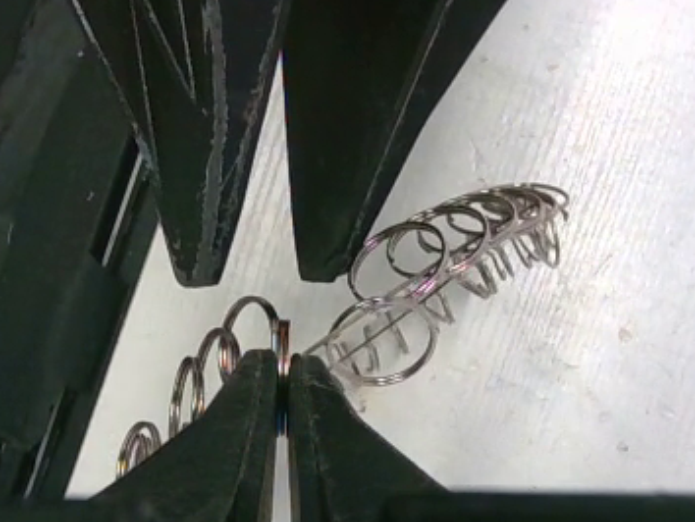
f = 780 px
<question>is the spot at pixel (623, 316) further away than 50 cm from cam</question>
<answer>No.</answer>
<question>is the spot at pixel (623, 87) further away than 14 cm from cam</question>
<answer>Yes.</answer>
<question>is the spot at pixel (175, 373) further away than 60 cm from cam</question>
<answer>No.</answer>
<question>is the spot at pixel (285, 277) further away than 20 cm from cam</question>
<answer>Yes.</answer>
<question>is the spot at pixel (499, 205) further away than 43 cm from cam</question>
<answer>No.</answer>
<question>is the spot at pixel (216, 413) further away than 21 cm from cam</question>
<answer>No.</answer>
